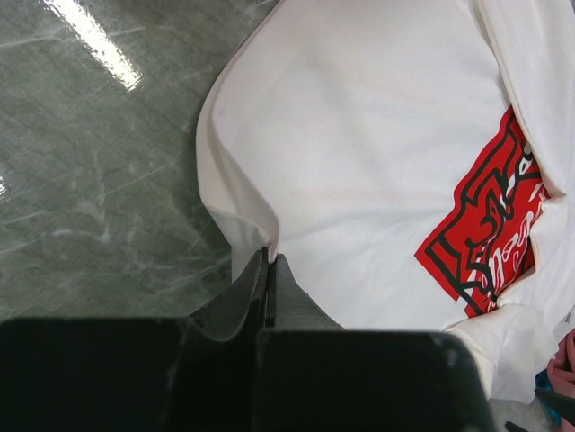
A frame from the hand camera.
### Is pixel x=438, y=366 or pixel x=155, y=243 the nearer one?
Pixel x=438, y=366.

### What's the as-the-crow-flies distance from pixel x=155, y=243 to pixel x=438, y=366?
180 millimetres.

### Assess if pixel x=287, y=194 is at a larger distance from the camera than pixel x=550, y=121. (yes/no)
No.

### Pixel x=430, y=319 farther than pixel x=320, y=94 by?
126 millimetres.

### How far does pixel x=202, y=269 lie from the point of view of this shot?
208 millimetres.

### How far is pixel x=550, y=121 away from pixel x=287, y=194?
327 millimetres.

